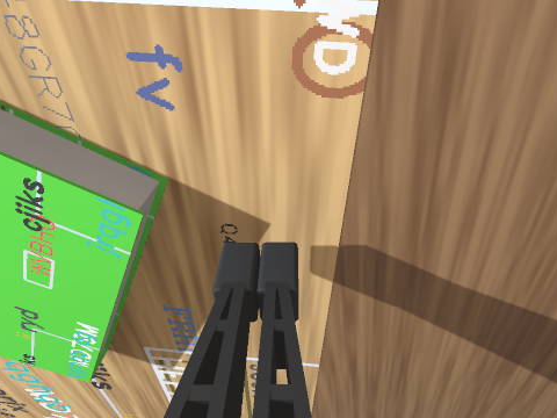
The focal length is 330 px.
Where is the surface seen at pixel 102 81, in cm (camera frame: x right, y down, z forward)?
(-4.4, -3.2, 8.4)

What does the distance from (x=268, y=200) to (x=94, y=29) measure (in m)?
0.059

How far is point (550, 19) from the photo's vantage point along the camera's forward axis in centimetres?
6.3

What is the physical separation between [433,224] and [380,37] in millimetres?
57

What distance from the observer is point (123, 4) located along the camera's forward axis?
2.85 inches

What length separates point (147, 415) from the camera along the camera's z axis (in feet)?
0.737

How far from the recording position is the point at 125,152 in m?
0.096

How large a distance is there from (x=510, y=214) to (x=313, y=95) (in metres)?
0.067

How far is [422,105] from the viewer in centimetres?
7.7

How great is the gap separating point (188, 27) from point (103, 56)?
0.023m

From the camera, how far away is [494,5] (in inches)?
2.49

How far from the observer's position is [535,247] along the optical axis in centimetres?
9.9

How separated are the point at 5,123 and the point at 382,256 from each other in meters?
0.115

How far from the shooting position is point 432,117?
7.8cm

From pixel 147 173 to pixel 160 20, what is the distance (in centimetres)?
4.2

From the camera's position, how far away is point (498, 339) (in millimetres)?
130

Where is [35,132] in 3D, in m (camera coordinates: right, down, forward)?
(-0.065, -0.020, 0.091)

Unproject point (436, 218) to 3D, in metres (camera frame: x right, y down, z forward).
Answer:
(0.048, 0.003, 0.097)
